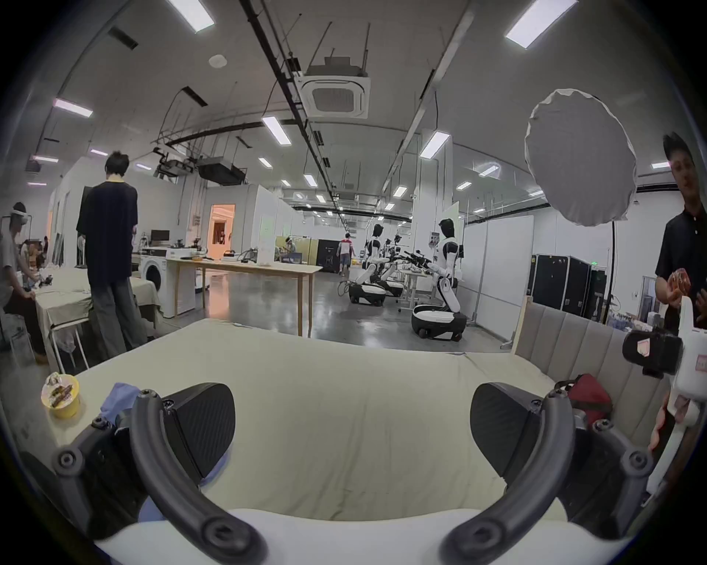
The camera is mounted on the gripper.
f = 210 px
depth to the point at 482,320 = 295 cm
farther object (the point at 202,323 | the point at 383,315) = The point at 383,315
the point at 417,234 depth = 574 cm
distance from the point at 202,323 to the point at 383,315 = 278 cm
the point at 186,236 distance from viewpoint = 563 cm
